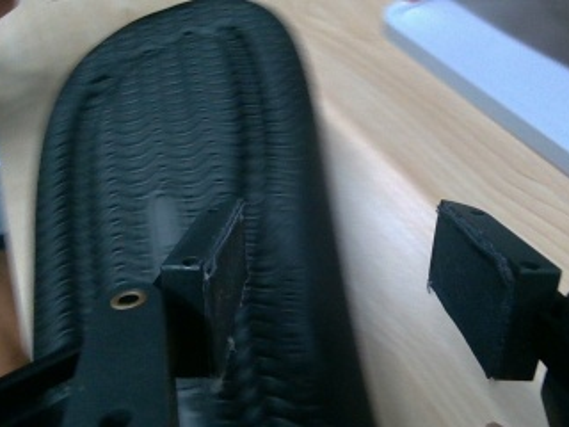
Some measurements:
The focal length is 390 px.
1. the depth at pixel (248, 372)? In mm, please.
131 mm
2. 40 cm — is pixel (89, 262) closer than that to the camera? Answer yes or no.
yes
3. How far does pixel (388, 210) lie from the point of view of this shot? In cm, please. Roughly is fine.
20 cm
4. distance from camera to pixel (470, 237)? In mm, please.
82 mm
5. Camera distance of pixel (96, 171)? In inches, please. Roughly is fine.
8 in
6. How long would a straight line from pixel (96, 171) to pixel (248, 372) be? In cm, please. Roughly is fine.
13 cm
